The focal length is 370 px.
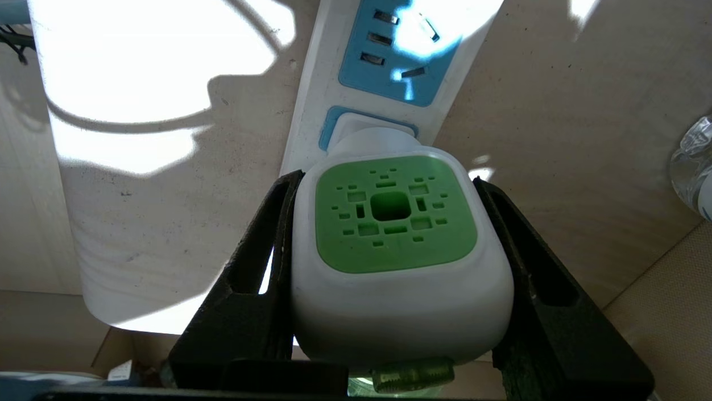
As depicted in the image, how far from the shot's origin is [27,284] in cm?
123.1

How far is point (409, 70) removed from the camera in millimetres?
152

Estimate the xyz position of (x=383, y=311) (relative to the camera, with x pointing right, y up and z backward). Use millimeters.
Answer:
(5, -22, -73)

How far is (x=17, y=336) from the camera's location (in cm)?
114.1

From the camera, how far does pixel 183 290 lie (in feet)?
0.739

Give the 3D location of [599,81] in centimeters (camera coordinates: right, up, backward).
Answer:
(11.4, 5.6, -17.0)

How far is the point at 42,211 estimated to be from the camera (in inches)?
42.53

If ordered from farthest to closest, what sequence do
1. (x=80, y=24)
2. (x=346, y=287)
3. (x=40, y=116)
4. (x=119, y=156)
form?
(x=40, y=116)
(x=119, y=156)
(x=80, y=24)
(x=346, y=287)

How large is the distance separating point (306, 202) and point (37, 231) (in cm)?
140.6

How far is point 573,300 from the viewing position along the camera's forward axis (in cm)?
7.4

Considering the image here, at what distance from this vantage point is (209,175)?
17.8cm

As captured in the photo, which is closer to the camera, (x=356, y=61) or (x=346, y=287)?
(x=346, y=287)

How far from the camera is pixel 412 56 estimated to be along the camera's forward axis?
0.149 m

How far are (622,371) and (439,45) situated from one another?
0.418ft

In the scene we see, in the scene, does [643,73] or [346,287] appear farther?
[643,73]

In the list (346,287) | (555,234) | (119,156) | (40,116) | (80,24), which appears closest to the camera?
(346,287)

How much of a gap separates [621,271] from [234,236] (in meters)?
0.262

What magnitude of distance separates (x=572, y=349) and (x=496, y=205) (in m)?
0.043

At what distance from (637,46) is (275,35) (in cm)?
15.9

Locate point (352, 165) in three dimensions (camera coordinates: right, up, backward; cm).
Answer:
(-0.1, 0.9, -9.9)

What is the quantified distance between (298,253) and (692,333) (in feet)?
0.912

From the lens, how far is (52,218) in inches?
43.14
